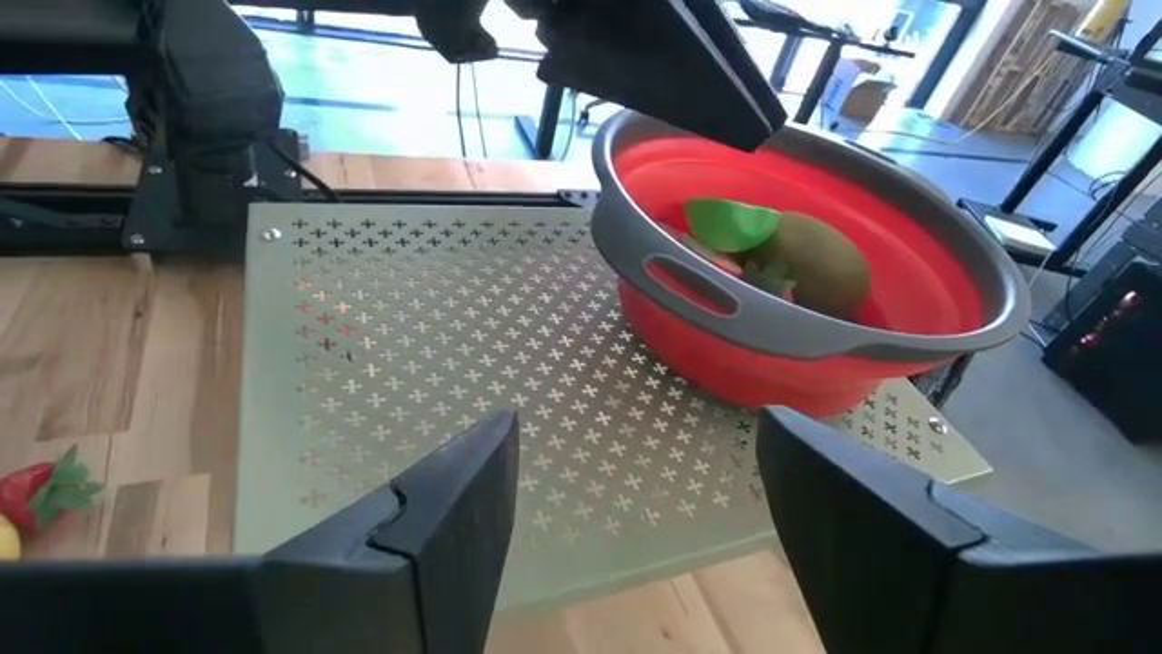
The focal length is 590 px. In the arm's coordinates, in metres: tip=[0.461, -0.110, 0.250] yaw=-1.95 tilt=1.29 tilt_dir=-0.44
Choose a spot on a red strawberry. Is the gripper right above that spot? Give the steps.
Red strawberry: pixel (49, 489)
Where the gripper would land: below the picture
Gap right in the picture: about -0.248 m
Gap up in the picture: about 0.109 m
Picture right, in the arm's axes = (cos(yaw), sin(yaw)) = (cos(-1.95), sin(-1.95)) = (-0.370, -0.929)
Picture up, in the arm's axes = (-sin(yaw), cos(yaw)) = (0.929, -0.370)
Move = gap right * picture right + gap up * picture up = -0.248 * (-0.370, -0.929) + 0.109 * (0.929, -0.370) = (0.193, 0.190) m
Target = tip + move = (0.461, -0.110) + (0.193, 0.190) = (0.654, 0.080) m
Distance to move = sqrt(0.193^2 + 0.190^2) = 0.271 m
Lined up (within 0.02 m)? 0.271 >= 0.02, so no
